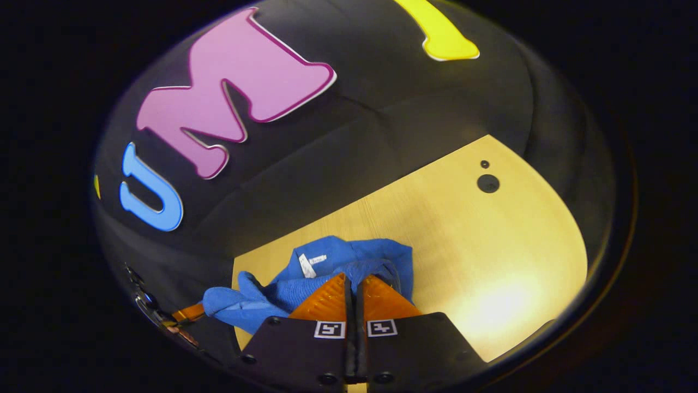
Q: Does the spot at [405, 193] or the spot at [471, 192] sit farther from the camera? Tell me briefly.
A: The spot at [405, 193] lies farther out.
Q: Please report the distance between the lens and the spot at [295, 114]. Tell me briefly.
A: It's roughly 23.1 cm from the lens.
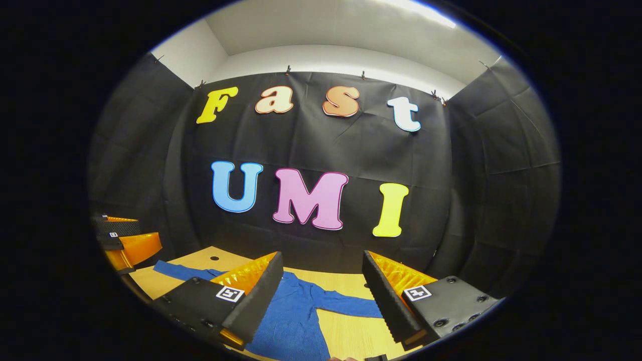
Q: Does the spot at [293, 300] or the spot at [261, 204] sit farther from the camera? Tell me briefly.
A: The spot at [261, 204] lies farther out.
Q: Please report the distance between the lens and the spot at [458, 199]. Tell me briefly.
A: It's roughly 63.5 cm from the lens.
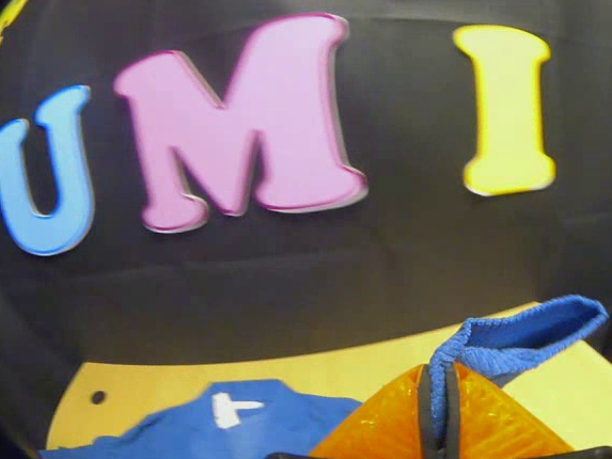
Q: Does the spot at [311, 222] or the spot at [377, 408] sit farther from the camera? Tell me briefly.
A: The spot at [311, 222] lies farther out.
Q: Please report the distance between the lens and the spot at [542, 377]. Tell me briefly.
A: It's roughly 37.0 cm from the lens.
